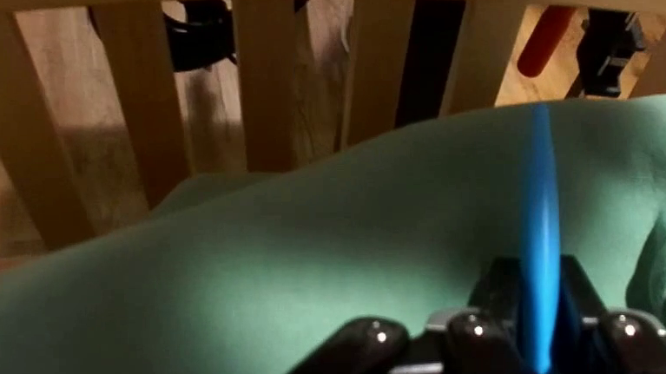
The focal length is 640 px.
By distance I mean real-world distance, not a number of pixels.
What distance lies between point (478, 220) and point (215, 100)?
3.779 ft

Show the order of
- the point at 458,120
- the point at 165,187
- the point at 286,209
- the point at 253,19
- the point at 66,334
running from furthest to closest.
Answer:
the point at 165,187 > the point at 253,19 > the point at 458,120 > the point at 286,209 > the point at 66,334

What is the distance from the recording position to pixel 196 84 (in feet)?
4.24

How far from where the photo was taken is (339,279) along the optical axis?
15.1cm

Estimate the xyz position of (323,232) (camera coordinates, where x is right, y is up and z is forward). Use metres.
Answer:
(-0.002, -0.011, 0.157)

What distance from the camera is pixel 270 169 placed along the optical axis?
299mm

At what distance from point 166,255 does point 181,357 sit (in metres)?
0.03

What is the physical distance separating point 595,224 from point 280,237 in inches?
3.36

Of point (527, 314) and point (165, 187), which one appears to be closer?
point (527, 314)

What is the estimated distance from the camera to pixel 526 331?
0.14 m

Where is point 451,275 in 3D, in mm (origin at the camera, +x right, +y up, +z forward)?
(30, -23, 159)

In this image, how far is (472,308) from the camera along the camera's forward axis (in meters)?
0.13

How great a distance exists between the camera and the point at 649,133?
17.5 cm

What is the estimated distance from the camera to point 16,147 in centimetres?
25.3

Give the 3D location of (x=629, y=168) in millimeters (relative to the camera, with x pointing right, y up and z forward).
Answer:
(83, 5, 172)

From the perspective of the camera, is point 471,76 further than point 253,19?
Yes

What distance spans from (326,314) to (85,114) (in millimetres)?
1174

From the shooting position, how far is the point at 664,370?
95 mm

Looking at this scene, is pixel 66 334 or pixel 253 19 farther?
pixel 253 19

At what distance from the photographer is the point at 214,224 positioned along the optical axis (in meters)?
0.16

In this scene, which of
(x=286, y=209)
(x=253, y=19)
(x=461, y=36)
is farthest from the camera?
(x=461, y=36)

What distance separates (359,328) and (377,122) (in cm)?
17.5

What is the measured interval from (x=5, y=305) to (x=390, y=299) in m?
0.08
